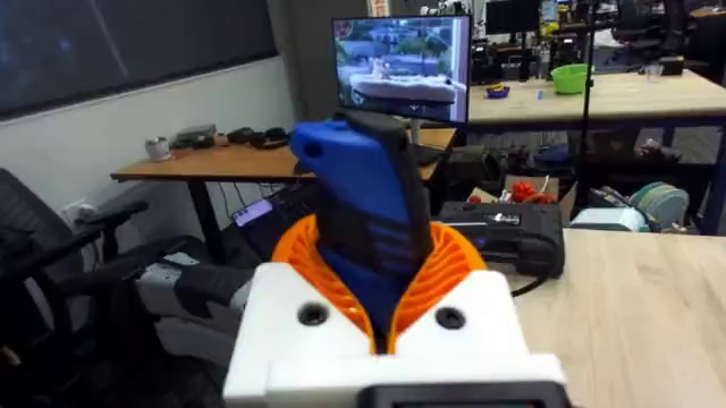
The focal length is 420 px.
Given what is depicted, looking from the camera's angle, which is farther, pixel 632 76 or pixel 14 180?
pixel 632 76

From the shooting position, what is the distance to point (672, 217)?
101.1 centimetres

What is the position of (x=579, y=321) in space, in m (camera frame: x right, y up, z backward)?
(0.310, -0.182, -0.609)

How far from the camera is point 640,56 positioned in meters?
5.94

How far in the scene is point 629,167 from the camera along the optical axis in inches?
84.00

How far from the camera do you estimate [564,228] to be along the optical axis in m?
0.85

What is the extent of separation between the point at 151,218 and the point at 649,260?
7.939 feet

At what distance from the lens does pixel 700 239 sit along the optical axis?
0.76m

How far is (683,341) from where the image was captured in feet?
1.82

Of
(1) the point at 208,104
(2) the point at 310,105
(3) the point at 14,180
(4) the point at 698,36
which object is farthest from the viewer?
(4) the point at 698,36

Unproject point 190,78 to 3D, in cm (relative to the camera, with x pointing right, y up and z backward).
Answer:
(-112.2, 75.2, -261.1)

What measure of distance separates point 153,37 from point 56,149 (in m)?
0.86

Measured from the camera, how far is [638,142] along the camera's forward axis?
239.7cm

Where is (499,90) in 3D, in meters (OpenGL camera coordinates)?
(0.777, 0.639, -2.451)

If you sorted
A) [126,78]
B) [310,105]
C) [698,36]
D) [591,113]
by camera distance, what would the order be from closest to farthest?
[591,113] < [126,78] < [310,105] < [698,36]

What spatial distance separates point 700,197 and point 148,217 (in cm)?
287.7

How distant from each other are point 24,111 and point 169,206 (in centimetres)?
87.0

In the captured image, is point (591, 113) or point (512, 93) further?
point (512, 93)

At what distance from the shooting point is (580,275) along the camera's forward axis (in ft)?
2.32

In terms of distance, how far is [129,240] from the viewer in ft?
7.50

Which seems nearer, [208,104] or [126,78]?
[126,78]

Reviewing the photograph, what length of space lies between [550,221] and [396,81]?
989mm

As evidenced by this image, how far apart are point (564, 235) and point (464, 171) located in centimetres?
203.0
